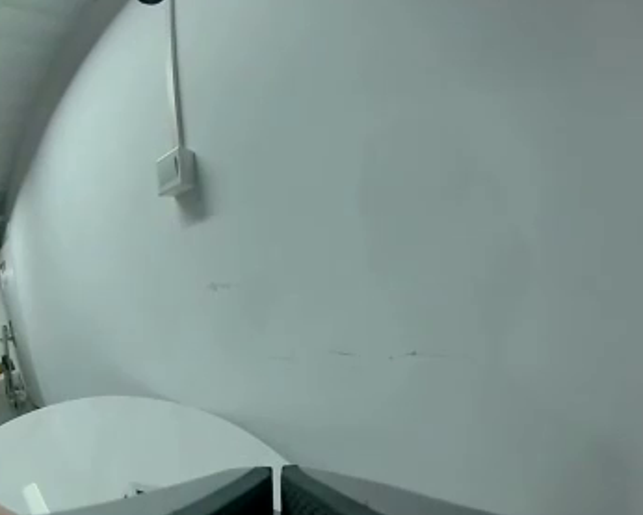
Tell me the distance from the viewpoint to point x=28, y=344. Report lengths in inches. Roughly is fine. 66
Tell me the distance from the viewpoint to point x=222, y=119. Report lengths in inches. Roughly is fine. 22
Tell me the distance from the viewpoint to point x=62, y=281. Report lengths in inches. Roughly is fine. 41
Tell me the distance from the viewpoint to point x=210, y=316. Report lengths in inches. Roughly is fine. 22
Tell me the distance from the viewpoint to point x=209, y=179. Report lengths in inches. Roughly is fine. 22
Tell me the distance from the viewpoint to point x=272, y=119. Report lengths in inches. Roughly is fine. 20
